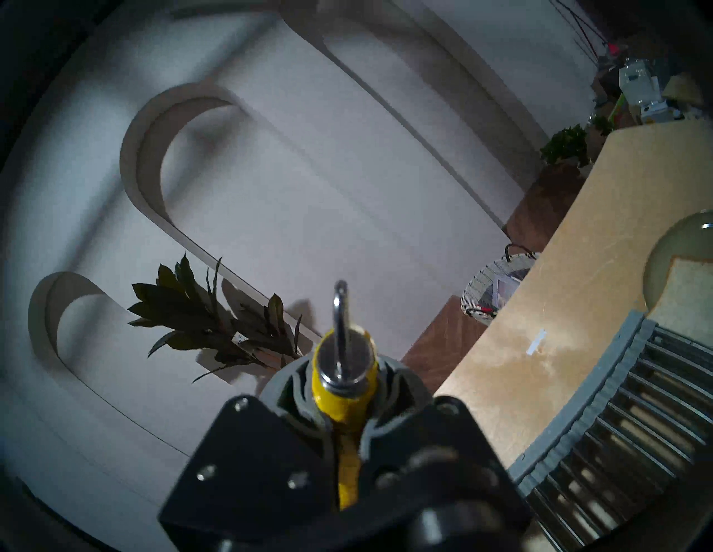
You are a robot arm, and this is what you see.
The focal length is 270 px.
**What's the camera's distance to point (149,320)?**
1.09 metres.

**What's the camera's distance to the knife at (341,384)?**
0.08 metres.

**What's the camera's distance to point (407,176)?**
1.55 metres.

**What's the camera's distance to point (97,243)?**
1.26 metres.

**What's the camera's distance to point (440,95)?**
1.71 metres.

**What's the camera's distance to point (178,374)?**
1.60 metres.

